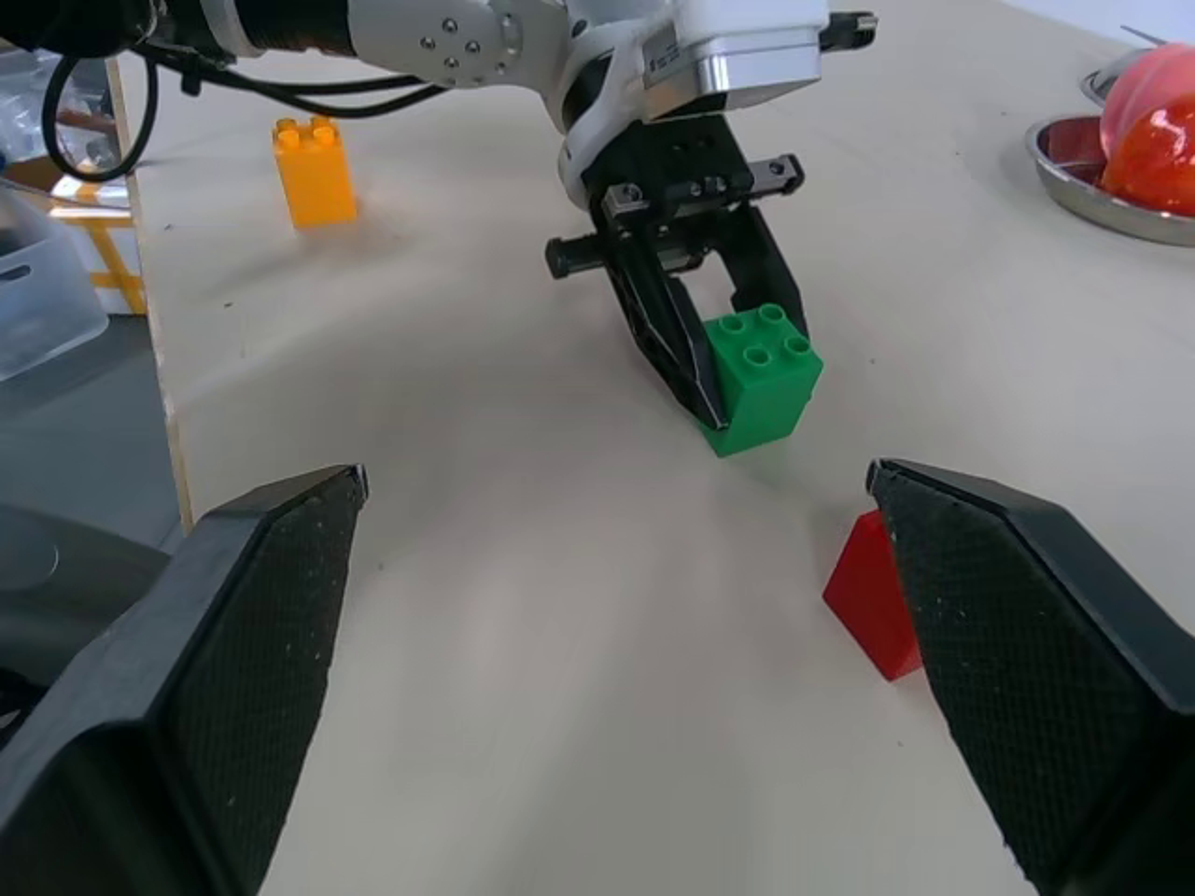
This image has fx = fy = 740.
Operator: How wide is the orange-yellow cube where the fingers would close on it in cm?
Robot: 3.1
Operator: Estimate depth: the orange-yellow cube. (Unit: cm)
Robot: 33.9
